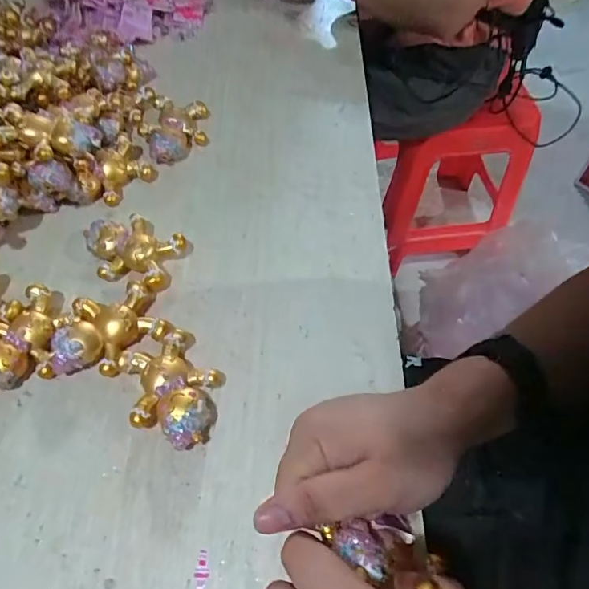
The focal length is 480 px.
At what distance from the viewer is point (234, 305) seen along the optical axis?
0.510 m

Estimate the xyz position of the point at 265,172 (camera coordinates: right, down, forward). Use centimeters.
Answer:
(-3.7, -15.4, 61.2)

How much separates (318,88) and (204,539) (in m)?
0.603

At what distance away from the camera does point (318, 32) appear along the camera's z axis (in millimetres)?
743

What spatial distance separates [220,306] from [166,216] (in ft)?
0.450

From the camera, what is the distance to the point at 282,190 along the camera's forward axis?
1.966 ft

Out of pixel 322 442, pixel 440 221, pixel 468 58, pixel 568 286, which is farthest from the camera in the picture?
pixel 440 221

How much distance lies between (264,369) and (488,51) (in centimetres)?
82.1

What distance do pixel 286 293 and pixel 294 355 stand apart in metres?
0.076

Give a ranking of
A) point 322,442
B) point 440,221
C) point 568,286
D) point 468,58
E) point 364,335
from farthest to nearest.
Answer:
point 440,221
point 468,58
point 364,335
point 568,286
point 322,442

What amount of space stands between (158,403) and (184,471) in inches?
2.54

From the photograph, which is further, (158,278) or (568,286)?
(158,278)

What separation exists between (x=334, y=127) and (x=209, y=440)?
44.1cm

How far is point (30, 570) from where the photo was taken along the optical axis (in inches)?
14.60

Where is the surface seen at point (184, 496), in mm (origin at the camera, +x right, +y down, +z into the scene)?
(-96, 175, 407)

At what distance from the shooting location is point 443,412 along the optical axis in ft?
0.861

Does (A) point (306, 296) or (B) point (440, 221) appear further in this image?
(B) point (440, 221)

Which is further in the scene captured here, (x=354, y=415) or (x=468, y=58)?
(x=468, y=58)

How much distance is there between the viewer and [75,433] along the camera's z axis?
43.1cm

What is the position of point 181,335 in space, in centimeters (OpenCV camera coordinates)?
(-11.2, 4.1, 47.2)

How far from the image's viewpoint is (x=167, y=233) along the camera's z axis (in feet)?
1.845

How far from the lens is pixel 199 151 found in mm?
620

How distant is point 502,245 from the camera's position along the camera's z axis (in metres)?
1.048
